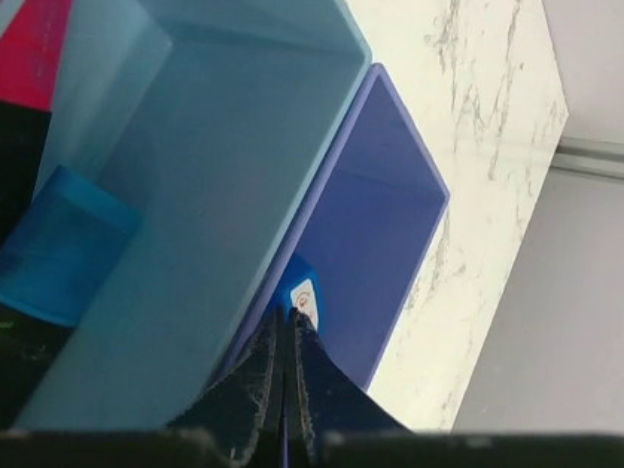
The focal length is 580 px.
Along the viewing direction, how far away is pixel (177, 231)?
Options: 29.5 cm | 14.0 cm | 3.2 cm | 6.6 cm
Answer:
14.0 cm
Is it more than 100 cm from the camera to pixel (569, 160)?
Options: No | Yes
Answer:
No
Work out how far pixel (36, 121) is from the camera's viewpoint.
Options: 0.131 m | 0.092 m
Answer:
0.131 m
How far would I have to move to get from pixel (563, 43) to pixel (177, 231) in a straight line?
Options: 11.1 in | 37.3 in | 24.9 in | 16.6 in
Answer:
16.6 in
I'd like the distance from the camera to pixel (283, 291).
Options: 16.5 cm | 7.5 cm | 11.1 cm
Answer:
16.5 cm
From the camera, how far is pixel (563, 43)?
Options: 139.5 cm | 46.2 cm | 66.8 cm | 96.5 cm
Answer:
46.2 cm
